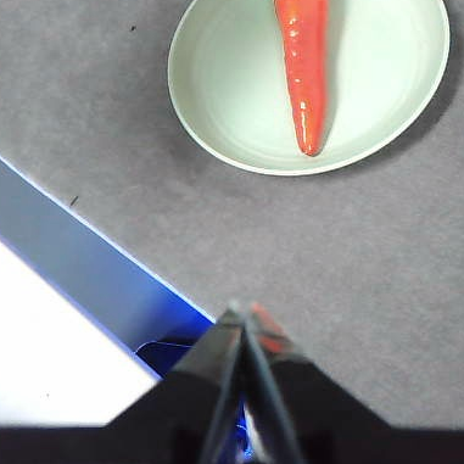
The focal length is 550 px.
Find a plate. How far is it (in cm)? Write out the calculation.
Pixel: (387, 29)
Opposite edges: (170, 89), (448, 28)
Size in the image = √((448 - 170)² + (89 - 28)²) = 285 px
Actual size ≈ 19.6 cm
Distance from the camera = focal length · actual size / size in the image = 550 · 19.6 / 285 = 37.8 cm
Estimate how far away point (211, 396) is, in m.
0.088
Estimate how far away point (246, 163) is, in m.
0.376
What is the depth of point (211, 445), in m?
0.085
